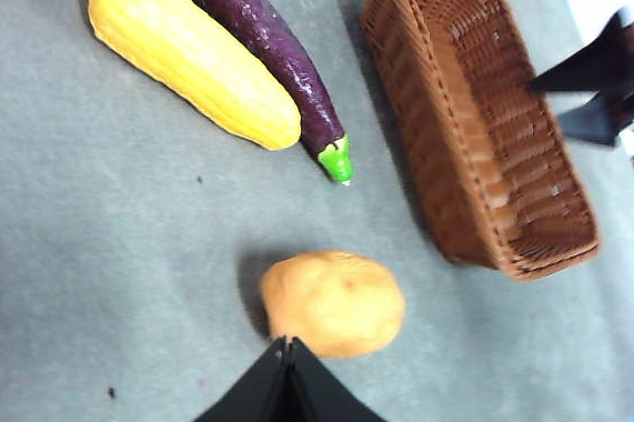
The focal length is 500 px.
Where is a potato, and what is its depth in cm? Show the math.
Location: (333, 303)
Edge pixels: (333, 250), (333, 358)
Span in pixels = 358 - 250 = 108 px
Real span ≈ 5.5 cm
Depth = focal length × real span / span in pixels = 500 × 5.5 / 108 = 25.5 cm
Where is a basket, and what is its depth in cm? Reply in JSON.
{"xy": [475, 131], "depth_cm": 51.4}
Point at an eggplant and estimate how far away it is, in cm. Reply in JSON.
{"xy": [277, 61], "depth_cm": 31.0}
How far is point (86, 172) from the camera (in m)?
0.242
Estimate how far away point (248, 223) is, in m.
0.293
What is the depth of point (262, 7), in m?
0.304
